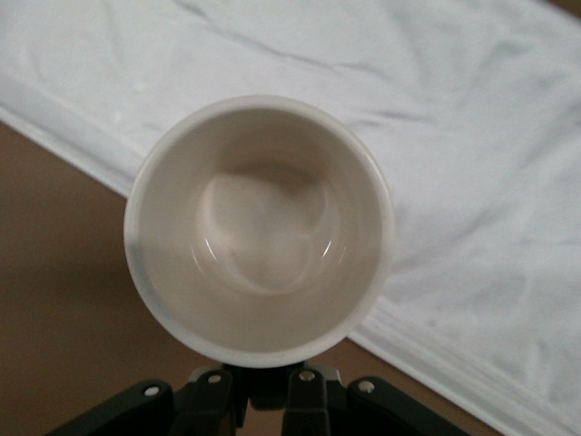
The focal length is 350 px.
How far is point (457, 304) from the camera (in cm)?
32.3
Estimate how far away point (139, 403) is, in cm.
10.2
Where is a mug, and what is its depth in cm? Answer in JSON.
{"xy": [264, 228], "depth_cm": 19.4}
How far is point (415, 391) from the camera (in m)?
0.319
